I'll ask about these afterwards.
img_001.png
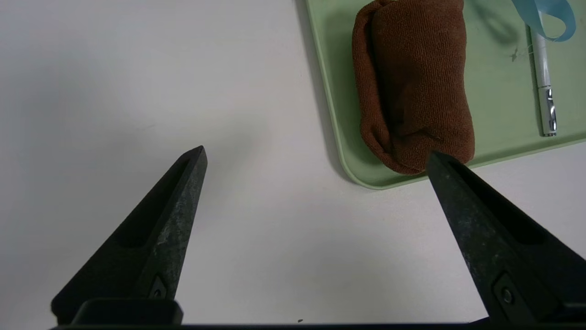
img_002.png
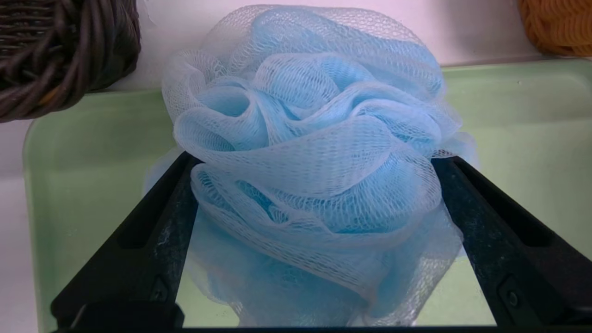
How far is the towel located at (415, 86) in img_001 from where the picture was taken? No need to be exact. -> 20 cm or so.
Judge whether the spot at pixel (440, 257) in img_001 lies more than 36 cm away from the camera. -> no
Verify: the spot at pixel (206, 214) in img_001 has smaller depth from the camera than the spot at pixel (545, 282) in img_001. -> no
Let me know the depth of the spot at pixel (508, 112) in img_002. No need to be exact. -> It's about 21 cm away.
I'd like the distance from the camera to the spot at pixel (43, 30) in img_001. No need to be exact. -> Its depth is about 23 cm.
